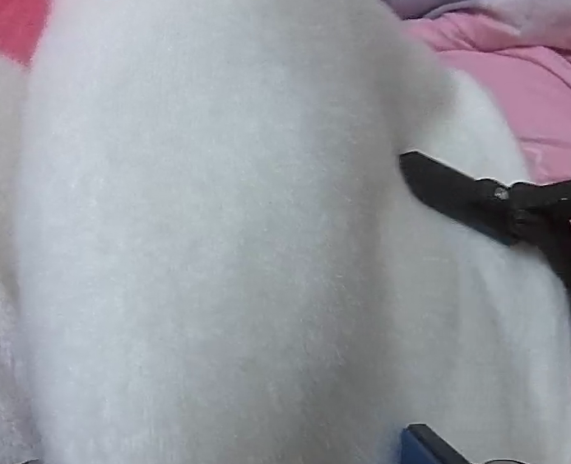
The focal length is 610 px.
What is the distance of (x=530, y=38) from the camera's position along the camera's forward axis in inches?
19.15

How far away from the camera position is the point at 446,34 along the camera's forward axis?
0.539 metres

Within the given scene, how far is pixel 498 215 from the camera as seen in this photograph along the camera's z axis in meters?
0.211

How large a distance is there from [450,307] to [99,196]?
0.363ft

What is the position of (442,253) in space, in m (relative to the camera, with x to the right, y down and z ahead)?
(0.048, 0.006, 0.187)

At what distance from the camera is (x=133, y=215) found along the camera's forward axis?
112 mm

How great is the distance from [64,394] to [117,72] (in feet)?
0.214

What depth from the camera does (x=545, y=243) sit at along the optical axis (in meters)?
0.222

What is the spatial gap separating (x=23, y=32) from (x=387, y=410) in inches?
5.96

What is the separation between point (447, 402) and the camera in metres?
0.159

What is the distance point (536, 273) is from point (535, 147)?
0.233 metres

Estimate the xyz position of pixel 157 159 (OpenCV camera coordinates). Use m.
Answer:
(-0.025, -0.014, 0.117)

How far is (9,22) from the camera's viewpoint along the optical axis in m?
0.168

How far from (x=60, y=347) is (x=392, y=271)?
0.093 m

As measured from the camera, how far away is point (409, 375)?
151mm

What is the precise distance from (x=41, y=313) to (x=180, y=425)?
0.031 metres

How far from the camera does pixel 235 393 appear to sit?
10.7 cm

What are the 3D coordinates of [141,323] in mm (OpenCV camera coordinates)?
(-25, 16, 103)
